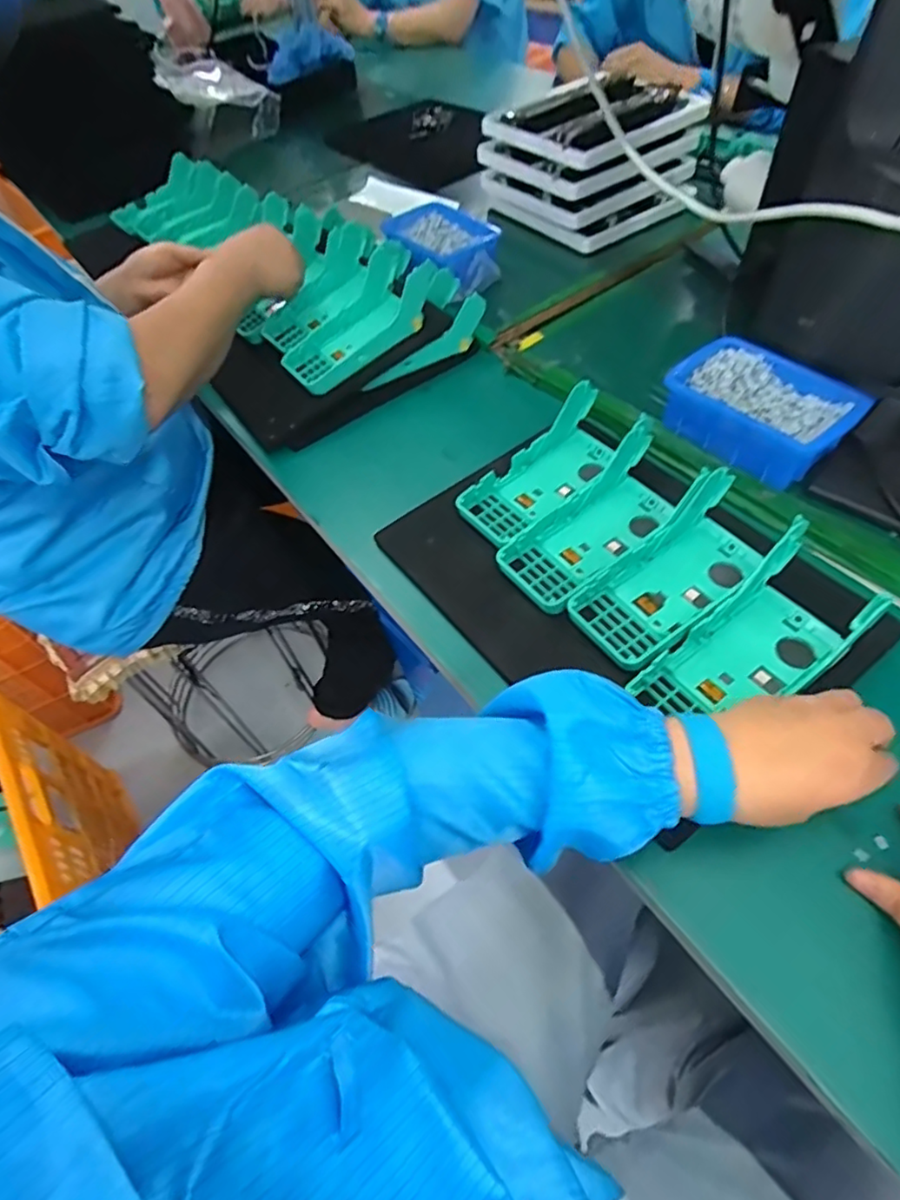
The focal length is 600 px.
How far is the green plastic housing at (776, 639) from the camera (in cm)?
41.4
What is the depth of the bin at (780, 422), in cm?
54.1
